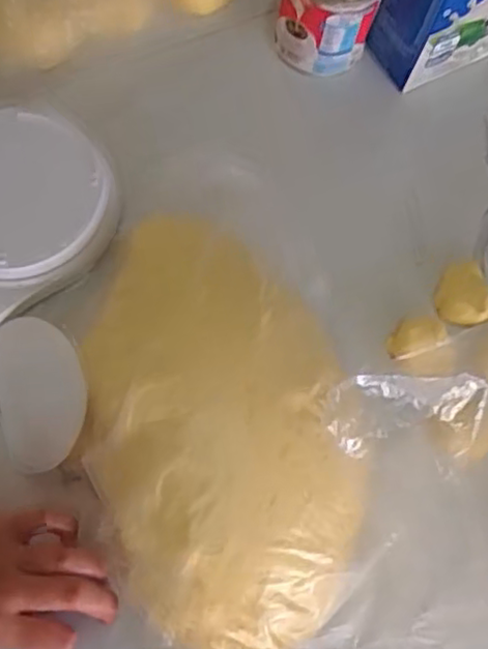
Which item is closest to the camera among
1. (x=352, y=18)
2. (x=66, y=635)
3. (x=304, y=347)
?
(x=66, y=635)

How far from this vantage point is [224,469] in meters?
0.390

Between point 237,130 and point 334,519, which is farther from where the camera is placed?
point 237,130

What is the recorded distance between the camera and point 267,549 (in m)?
0.387

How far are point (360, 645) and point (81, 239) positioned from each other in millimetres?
306

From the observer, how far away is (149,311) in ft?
1.357

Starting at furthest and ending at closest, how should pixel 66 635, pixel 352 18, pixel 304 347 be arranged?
pixel 352 18 → pixel 304 347 → pixel 66 635

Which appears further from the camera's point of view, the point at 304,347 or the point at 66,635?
the point at 304,347

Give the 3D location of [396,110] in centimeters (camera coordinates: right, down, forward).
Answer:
(11.6, -16.7, 54.7)

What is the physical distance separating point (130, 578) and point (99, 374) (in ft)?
0.396

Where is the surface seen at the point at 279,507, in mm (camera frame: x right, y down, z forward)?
(18, 104, 393)

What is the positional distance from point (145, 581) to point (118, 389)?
111mm

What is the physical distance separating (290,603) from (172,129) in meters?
0.338

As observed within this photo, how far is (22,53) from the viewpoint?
504 mm

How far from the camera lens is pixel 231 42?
54.7 cm

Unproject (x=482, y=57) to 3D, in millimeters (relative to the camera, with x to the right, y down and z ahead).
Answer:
(184, -210, 557)

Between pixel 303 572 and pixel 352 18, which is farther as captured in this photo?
pixel 352 18

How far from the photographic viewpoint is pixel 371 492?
415 millimetres

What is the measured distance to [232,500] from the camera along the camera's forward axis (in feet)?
1.270

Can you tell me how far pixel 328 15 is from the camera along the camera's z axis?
1.594 feet

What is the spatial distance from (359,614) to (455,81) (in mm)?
400

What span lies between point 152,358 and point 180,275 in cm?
5.6

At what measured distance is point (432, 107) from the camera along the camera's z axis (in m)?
0.549
